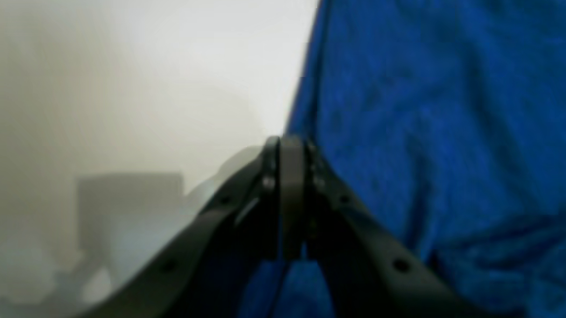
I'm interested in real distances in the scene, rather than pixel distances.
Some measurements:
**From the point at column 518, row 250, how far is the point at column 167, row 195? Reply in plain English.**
Straight-line distance, the point at column 518, row 250 to the point at column 167, row 195: 164 millimetres.

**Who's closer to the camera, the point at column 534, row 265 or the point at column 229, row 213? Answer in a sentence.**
From the camera's viewpoint, the closer of the point at column 534, row 265 and the point at column 229, row 213 is the point at column 229, row 213.

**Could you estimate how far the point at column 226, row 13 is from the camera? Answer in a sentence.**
The point at column 226, row 13 lies at roughly 125 millimetres from the camera.

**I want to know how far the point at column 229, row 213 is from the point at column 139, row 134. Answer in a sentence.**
The vector from the point at column 229, row 213 to the point at column 139, row 134 has a length of 71 millimetres.

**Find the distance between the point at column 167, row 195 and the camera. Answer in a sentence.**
The point at column 167, row 195 lies at roughly 126 millimetres from the camera.

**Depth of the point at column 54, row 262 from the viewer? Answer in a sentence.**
The distance between the lens and the point at column 54, row 262 is 127 millimetres.

